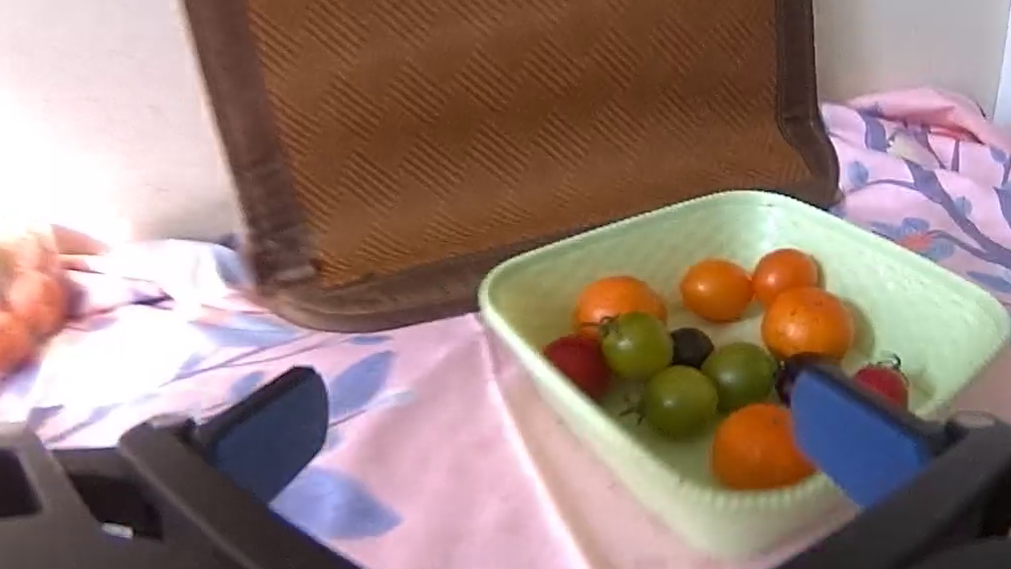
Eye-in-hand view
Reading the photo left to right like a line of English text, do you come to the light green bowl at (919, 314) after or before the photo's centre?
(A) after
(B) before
(A)
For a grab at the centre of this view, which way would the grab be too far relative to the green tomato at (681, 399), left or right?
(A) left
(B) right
(A)
